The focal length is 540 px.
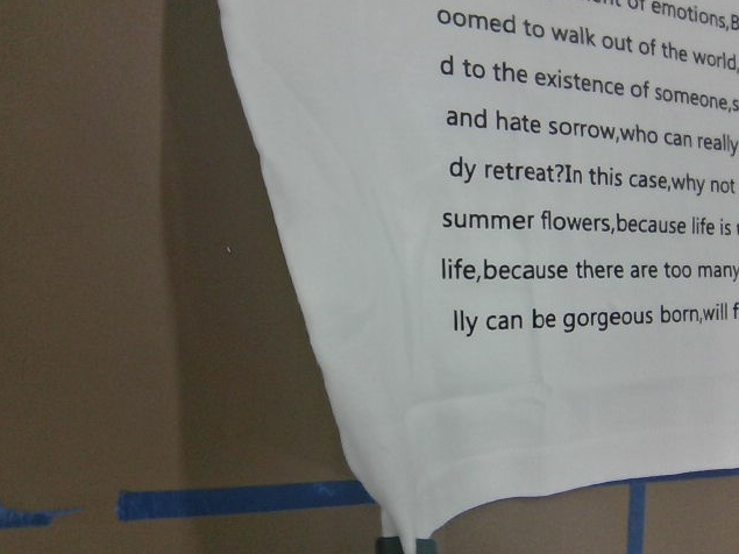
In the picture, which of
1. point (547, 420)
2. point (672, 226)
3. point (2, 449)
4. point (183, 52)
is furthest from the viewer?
point (672, 226)

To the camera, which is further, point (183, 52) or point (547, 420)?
point (547, 420)

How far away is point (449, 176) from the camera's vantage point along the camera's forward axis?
219 mm

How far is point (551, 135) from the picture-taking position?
0.233m

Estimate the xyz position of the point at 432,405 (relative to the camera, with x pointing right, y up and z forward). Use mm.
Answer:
(25, -51, 214)

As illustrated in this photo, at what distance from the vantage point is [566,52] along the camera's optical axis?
23.7 cm

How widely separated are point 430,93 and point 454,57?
0.063 ft

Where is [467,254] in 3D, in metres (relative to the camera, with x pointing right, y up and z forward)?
(0.040, 0.009, 0.220)

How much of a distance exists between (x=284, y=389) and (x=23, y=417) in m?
0.090

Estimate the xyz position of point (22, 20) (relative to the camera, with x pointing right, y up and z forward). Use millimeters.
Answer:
(-122, 90, 189)

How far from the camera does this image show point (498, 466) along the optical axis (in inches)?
8.88

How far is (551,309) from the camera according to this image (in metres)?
0.231

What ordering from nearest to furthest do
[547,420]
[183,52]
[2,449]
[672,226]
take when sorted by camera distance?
[2,449]
[183,52]
[547,420]
[672,226]

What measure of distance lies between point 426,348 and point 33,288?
0.144 m

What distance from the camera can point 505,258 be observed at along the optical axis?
0.738ft

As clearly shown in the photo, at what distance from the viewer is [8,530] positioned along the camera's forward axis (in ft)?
0.590

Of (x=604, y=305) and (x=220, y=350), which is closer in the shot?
(x=220, y=350)

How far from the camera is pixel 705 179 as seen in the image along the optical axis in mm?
260

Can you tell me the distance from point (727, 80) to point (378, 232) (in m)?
0.201

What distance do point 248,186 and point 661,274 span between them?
7.46 inches

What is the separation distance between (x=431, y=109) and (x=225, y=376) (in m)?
0.132

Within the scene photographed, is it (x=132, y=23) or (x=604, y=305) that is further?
(x=604, y=305)

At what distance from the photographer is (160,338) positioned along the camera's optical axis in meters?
0.199
